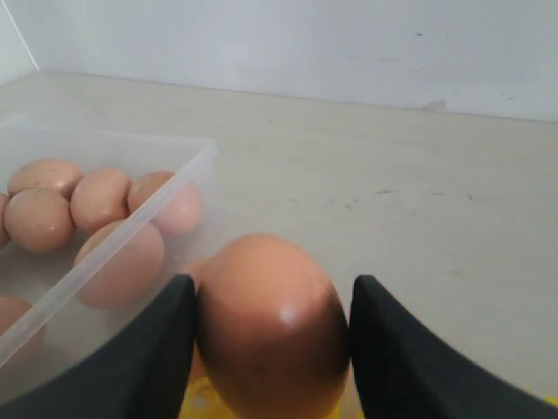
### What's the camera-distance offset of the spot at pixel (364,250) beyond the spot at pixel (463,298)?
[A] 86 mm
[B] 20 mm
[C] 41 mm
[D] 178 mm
[C] 41 mm

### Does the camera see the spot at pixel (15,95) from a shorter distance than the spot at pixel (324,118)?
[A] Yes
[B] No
[B] No

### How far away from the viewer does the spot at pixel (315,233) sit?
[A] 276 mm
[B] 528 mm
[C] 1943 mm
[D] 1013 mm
[A] 276 mm

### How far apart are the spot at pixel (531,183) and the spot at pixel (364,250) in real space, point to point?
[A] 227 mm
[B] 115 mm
[B] 115 mm

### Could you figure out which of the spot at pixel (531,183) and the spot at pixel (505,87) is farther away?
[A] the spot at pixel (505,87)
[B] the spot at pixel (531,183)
[A] the spot at pixel (505,87)

